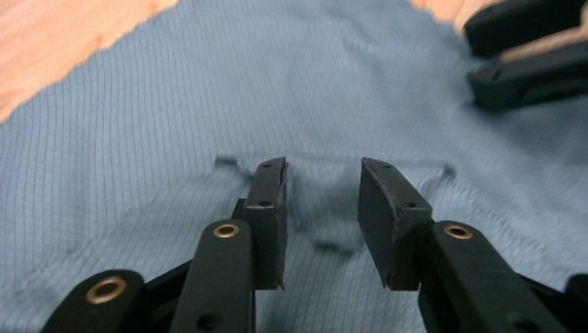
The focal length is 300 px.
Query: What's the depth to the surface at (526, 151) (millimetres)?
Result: 129mm
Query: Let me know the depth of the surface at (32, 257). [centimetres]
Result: 11.0cm
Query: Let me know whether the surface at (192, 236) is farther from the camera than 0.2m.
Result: No
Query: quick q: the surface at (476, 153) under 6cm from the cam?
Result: No
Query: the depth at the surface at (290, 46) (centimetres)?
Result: 15.1cm
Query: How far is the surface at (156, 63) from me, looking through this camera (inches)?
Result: 5.7in
